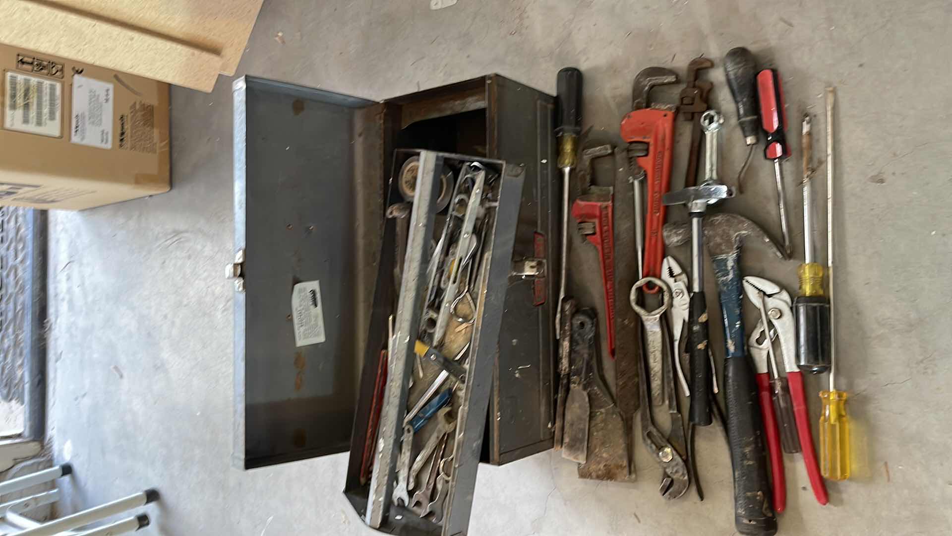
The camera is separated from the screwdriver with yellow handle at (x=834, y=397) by 862mm.
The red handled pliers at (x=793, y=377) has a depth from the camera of 883mm.
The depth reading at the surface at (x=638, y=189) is 980mm.
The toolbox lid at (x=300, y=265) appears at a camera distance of 1030mm.
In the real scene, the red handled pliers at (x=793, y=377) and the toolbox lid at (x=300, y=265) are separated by 565mm, point to point.
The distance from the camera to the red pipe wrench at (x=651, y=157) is 966mm.
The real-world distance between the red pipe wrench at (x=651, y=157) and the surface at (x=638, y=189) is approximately 40mm.
